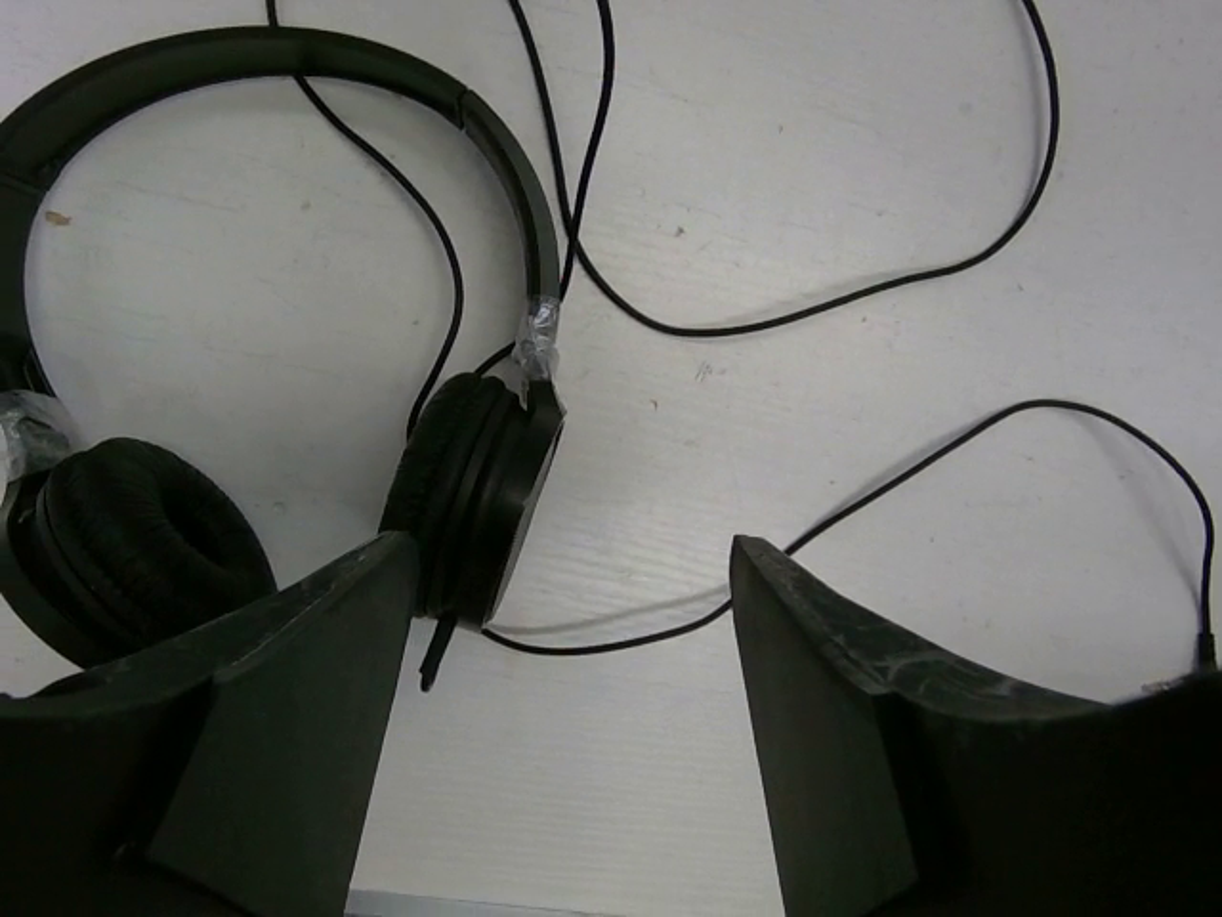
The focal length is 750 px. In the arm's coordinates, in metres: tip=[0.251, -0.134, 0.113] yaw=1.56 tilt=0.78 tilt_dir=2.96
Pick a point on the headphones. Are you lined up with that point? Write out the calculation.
Headphones: pixel (468, 478)
Going straight down, the gripper lands at: (546, 503)
Offset right in the image ≈ -0.020 m
Offset up in the image ≈ 0.009 m
Image right, in the arm's axes = (cos(yaw), sin(yaw)) = (cos(1.56), sin(1.56)) = (0.011, 1.000)
Image up, in the arm's axes = (-sin(yaw), cos(yaw)) = (-1.000, 0.011)
Move = offset right · image right + offset up · image up = -0.020 · (0.011, 1.000) + 0.009 · (-1.000, 0.011) = (-0.009, -0.020) m
Goal = tip + move = (0.251, -0.134) + (-0.009, -0.020) = (0.242, -0.154) m
Length of the move = √((-0.009)² + (-0.020)²) = 0.022 m
Lined up (within 0.02 m)? 0.022 ≥ 0.02, so no
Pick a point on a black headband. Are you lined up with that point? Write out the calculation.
Black headband: pixel (287, 67)
Going straight down, the gripper lands at: (546, 503)
Offset right in the image ≈ -0.070 m
Offset up in the image ≈ 0.121 m
Image right, in the arm's axes = (cos(yaw), sin(yaw)) = (cos(1.56), sin(1.56)) = (0.011, 1.000)
Image up, in the arm's axes = (-sin(yaw), cos(yaw)) = (-1.000, 0.011)
Move = offset right · image right + offset up · image up = -0.070 · (0.011, 1.000) + 0.121 · (-1.000, 0.011) = (-0.122, -0.069) m
Goal = tip + move = (0.251, -0.134) + (-0.122, -0.069) = (0.129, -0.203) m
Length of the move = √((-0.122)² + (-0.069)²) = 0.140 m
Lined up (within 0.02 m)? 0.140 ≥ 0.02, so no
